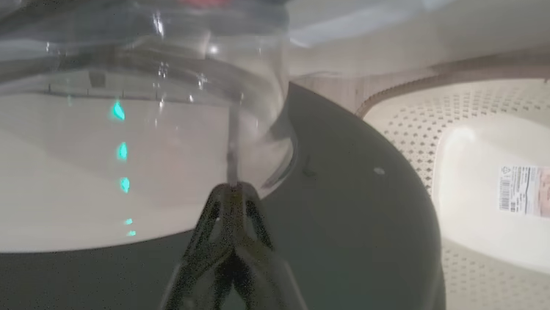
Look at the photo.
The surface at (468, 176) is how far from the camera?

Maybe 0.531 metres.

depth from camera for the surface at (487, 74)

Depth: 0.353 metres.

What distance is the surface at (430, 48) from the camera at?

Somewhere near 0.432 metres.

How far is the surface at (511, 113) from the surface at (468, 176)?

I get 0.102 metres.

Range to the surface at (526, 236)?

It's 0.454 metres away.

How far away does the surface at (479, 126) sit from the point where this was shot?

About 0.516 metres from the camera.

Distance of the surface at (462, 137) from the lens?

The camera is 0.540 metres from the surface at (462, 137).

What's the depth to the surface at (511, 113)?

The depth is 0.475 metres.

